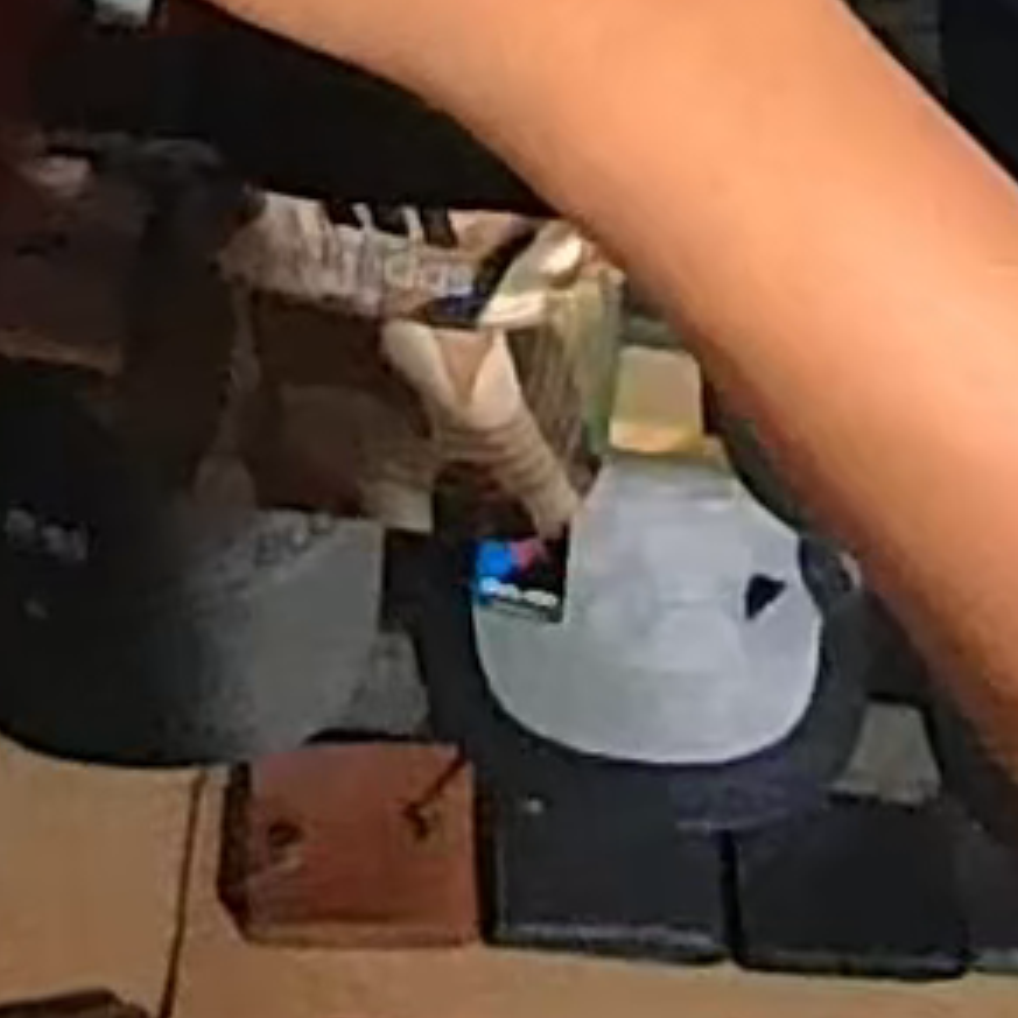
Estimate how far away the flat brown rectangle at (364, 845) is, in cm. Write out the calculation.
Endpoints: (218, 850), (477, 850)
Actual size ≈ 12.3 cm
Size in pixels = 477 - 218 = 259 px
Focal length ≈ 2250 px
Depth = focal length * actual size / size in pixels = 2250 * 12.3 / 259 = 106.9 cm
